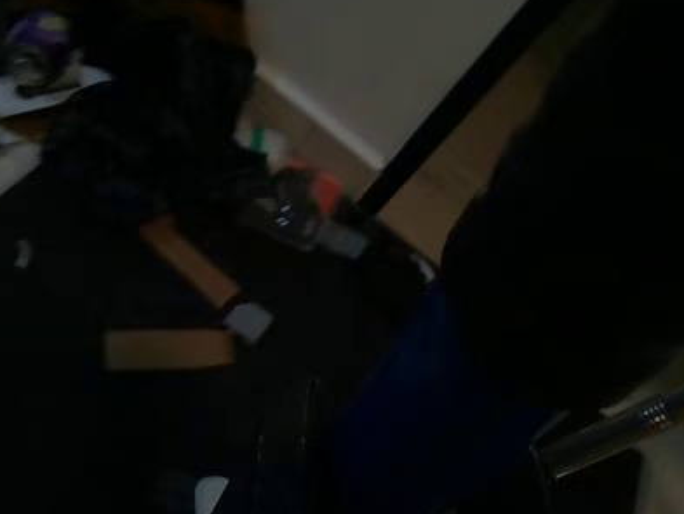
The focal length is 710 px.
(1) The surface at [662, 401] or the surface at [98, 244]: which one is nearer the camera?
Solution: The surface at [662, 401].
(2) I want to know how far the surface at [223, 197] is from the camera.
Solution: Approximately 33 inches.
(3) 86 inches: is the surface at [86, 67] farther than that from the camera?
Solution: Nope.
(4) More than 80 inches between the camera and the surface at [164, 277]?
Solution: Nope.
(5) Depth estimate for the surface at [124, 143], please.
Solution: Approximately 33 inches.
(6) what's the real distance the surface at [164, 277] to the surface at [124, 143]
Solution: Approximately 7 inches.
